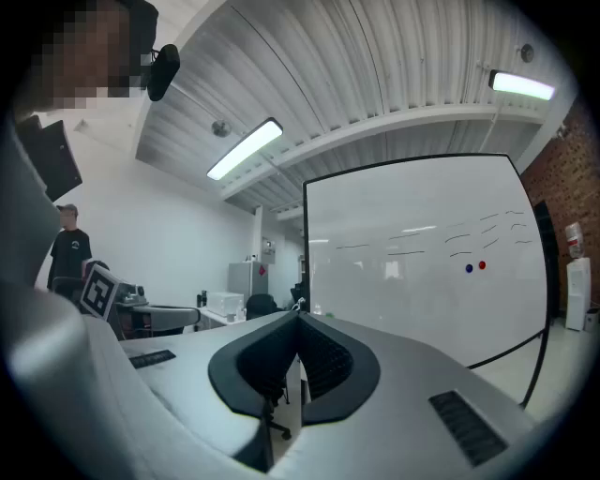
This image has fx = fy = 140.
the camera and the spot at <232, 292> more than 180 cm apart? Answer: yes
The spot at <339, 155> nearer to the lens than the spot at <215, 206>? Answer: yes
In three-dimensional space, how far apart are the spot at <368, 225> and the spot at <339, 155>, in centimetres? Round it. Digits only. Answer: 202
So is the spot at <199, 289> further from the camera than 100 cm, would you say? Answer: yes
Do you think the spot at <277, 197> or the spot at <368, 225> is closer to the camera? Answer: spot at <368, 225>
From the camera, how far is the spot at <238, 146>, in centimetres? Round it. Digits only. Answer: 131
